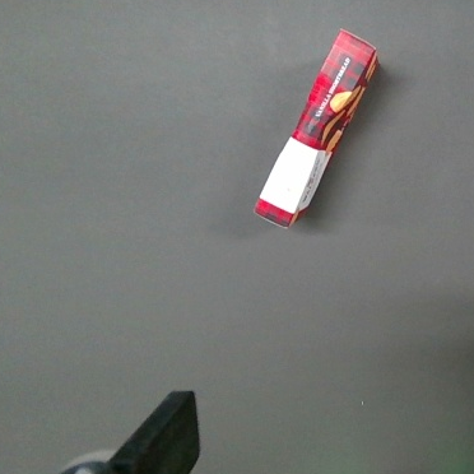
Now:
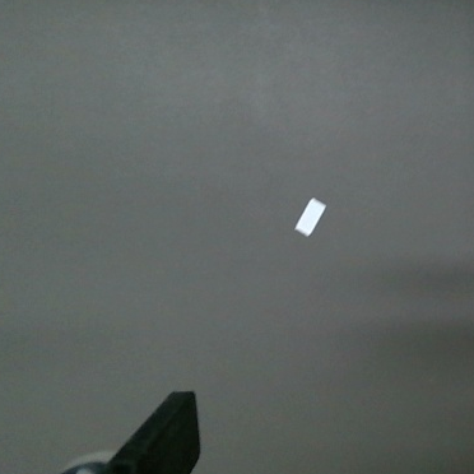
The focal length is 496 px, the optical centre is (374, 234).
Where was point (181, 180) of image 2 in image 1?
[207, 116]
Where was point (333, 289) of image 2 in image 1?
[345, 203]
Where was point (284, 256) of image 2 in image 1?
hidden
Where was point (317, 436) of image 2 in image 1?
[341, 338]
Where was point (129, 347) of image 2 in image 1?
[171, 269]
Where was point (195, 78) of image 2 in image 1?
[213, 25]
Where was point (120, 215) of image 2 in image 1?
[156, 152]
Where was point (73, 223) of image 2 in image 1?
[116, 162]
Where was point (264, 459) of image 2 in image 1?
[295, 362]
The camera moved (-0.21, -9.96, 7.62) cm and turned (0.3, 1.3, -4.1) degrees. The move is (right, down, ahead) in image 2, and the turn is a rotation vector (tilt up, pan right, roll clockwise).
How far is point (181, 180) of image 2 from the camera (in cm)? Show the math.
Same point in image 1: (207, 116)
Lens distortion: small
Without the rotation = (207, 116) rotated by (-0.3, -1.3, 4.1) degrees = (203, 106)
Parallax in y = 106 - 180 = -74 px
Pixels from centre = 106 - 234 = -128 px
Depth = (focal length · move down - pixels from centre · move ahead) / parallax = (496 · (-9.96) - (-128) · 7.62) / (-74) = (-4940.16 - (-975.36)) / (-74) = -3964.8 / (-74) = 53.6 cm
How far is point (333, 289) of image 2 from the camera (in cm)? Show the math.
Same point in image 1: (345, 203)
Lens distortion: small
Without the rotation = (345, 203) rotated by (-0.3, -1.3, 4.1) degrees = (336, 203)
Parallax in y = 203 - 289 = -86 px
Pixels from centre = 203 - 234 = -31 px
Depth = (focal length · move down - pixels from centre · move ahead) / parallax = (496 · (-9.96) - (-31) · 7.62) / (-86) = (-4940.16 - (-236.22)) / (-86) = -4703.94 / (-86) = 54.7 cm
